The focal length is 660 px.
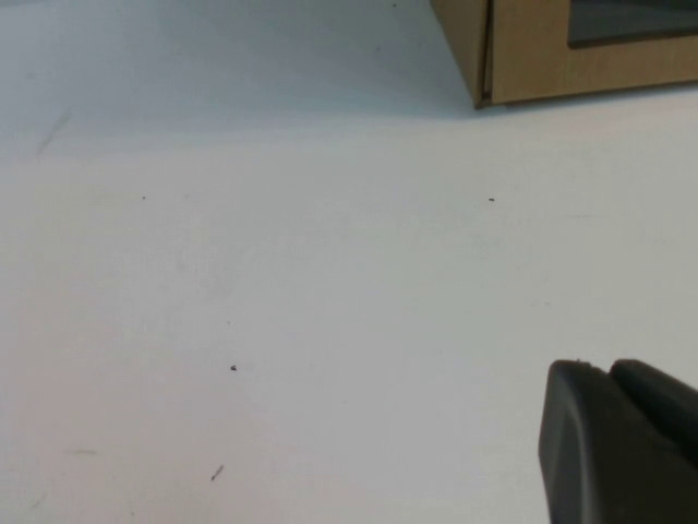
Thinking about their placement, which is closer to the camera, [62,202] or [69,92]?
[62,202]

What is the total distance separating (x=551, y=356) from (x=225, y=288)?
0.156m

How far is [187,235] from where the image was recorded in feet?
1.192

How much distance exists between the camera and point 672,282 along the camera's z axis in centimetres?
30.4

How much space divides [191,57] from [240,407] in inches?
14.39

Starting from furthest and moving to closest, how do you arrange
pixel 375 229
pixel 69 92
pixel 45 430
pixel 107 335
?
pixel 69 92
pixel 375 229
pixel 107 335
pixel 45 430

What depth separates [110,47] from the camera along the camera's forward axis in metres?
0.574

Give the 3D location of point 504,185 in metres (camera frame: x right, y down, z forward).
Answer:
(0.091, -0.048, 0.373)

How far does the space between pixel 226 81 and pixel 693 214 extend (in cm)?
33.5

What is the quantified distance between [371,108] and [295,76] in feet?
0.266

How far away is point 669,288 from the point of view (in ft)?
0.987

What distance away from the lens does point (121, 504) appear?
24.4 centimetres

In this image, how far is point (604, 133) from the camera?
0.403 meters

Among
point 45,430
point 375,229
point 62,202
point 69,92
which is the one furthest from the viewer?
point 69,92

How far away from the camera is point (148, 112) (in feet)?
1.561

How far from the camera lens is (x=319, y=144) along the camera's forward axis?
0.424m

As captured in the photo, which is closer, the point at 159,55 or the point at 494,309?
the point at 494,309

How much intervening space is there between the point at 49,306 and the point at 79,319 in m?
0.021

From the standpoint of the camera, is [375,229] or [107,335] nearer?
[107,335]

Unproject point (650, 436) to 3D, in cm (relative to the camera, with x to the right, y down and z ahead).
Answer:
(4.0, 2.2, 8.7)

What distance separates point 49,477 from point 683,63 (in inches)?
16.44

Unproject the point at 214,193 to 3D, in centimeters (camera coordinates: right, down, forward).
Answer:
(-7.6, -4.6, 39.2)

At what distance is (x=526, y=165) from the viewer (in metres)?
0.385
